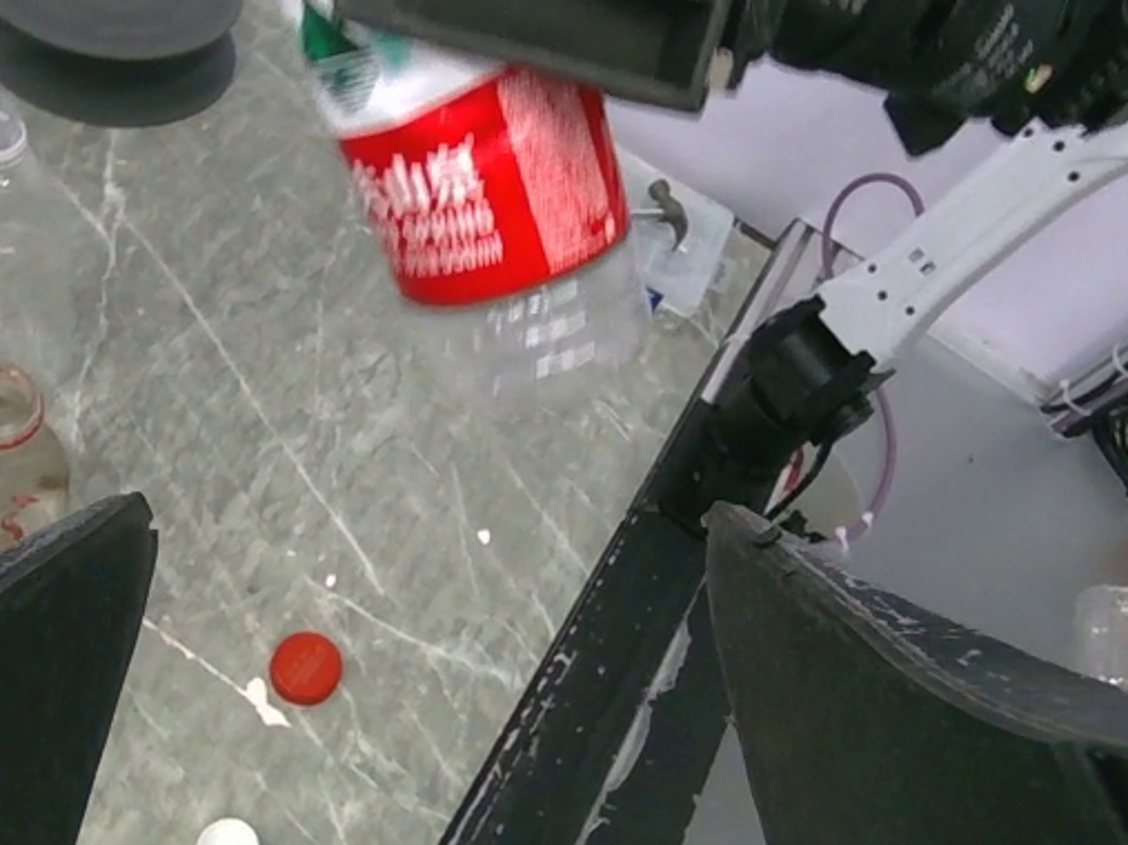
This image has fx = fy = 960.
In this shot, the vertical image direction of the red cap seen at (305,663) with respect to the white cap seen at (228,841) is up.
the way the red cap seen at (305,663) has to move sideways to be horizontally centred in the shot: right.
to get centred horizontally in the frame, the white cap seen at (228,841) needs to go right.
